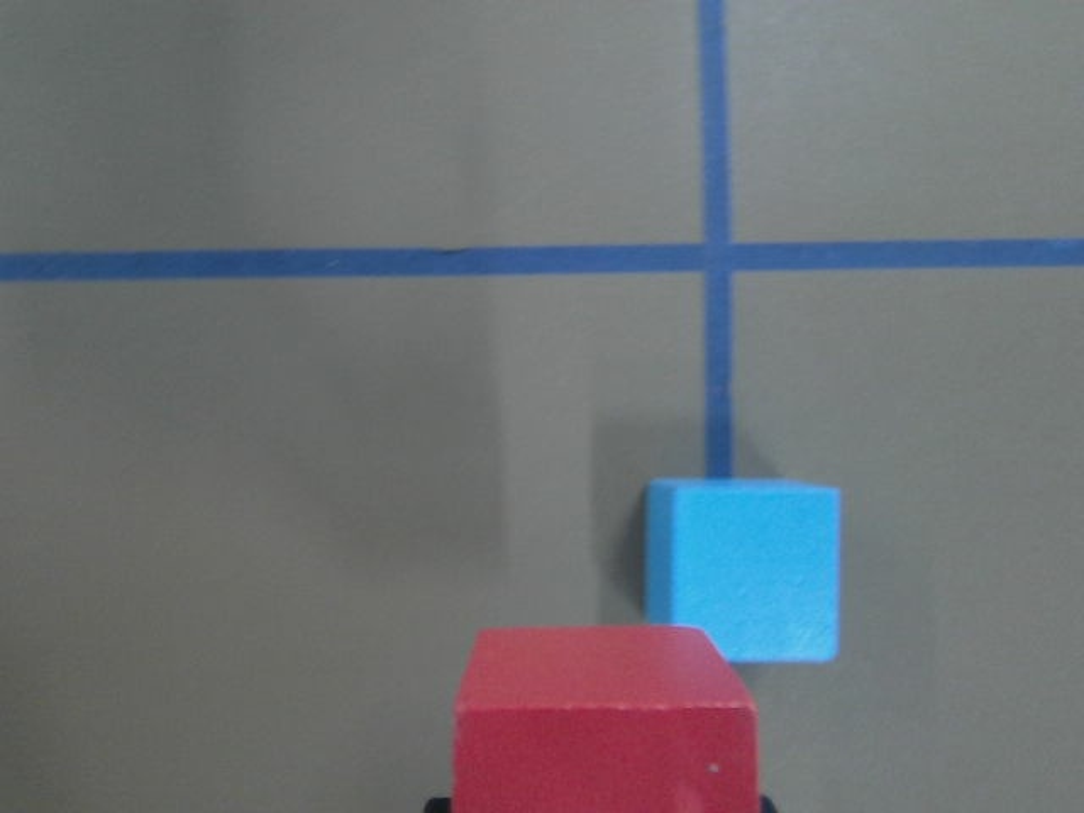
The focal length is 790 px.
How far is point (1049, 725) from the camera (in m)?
0.291
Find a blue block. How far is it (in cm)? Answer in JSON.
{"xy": [742, 551], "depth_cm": 24.0}
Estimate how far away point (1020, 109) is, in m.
0.293
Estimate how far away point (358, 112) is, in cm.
29.0
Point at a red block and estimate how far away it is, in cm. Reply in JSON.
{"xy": [578, 718], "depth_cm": 13.1}
